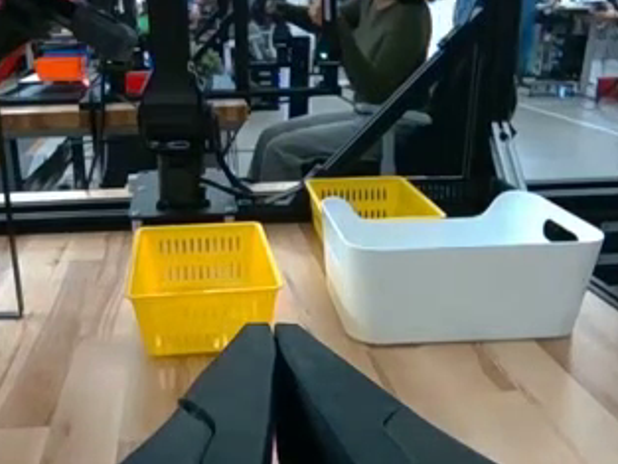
Camera-wise, the surface at (117, 322) or the surface at (70, 101), which is closer? the surface at (117, 322)
Depth reading at the surface at (490, 48) (inches)? Roughly is fine. 29 in
Please verify whether the lens is less than 10 in from the surface at (605, 342). no
